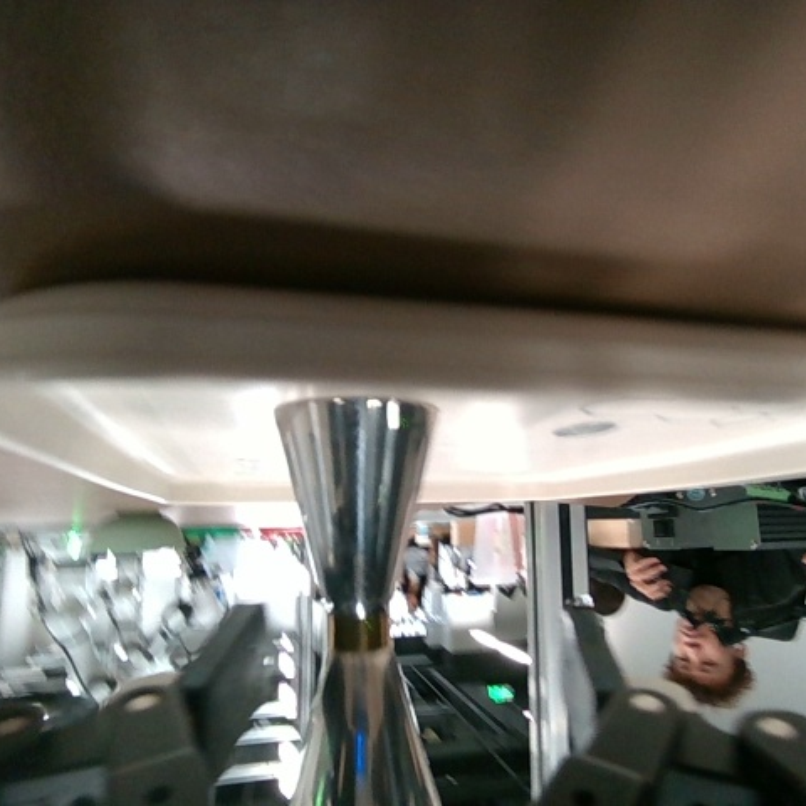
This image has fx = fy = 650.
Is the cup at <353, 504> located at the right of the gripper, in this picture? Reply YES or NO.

NO

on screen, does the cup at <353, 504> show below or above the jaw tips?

above

